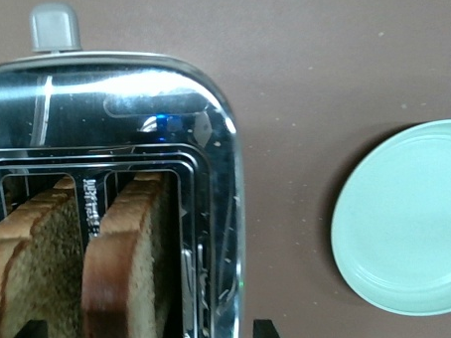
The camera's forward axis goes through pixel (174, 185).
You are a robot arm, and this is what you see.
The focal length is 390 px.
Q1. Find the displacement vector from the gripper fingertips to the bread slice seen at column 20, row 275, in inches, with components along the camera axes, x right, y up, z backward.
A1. [-2.3, 0.8, -0.3]

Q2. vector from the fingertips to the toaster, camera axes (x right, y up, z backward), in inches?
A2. [-1.0, 3.7, -0.6]

